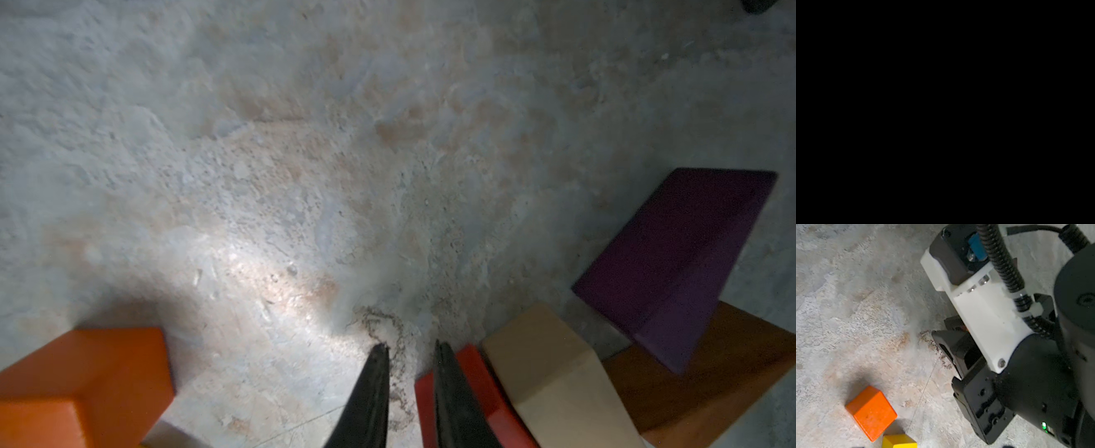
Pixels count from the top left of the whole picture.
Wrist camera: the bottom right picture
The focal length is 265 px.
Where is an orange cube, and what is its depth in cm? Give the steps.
Pixel: (871, 413)
Endpoints: (858, 394), (886, 429)
Apparent size = sqrt((886 - 858)**2 + (429 - 394)**2) = 45 px
Actual size ~ 3.7 cm
Depth = focal length * actual size / apparent size = 265 * 3.7 / 45 = 21.8 cm
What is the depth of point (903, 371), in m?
0.271
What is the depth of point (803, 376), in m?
0.223
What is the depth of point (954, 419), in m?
0.298
